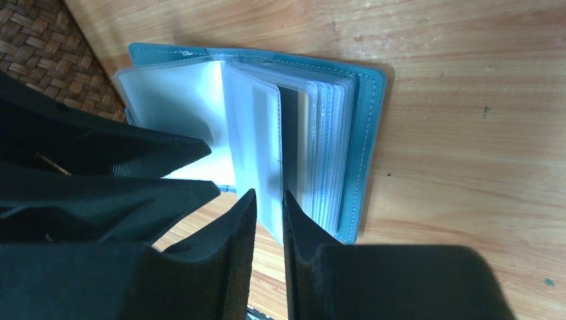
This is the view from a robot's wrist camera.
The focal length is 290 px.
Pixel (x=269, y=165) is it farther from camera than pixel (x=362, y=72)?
Yes.

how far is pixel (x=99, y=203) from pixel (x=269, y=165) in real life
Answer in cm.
Approximately 8.2 cm.

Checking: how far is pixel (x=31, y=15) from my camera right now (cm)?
Approximately 22.4 cm.

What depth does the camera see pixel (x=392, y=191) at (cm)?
Approximately 14.5 cm.

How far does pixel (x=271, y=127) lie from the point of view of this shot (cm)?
Approximately 13.1 cm.

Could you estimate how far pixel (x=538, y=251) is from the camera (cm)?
Approximately 11.8 cm.

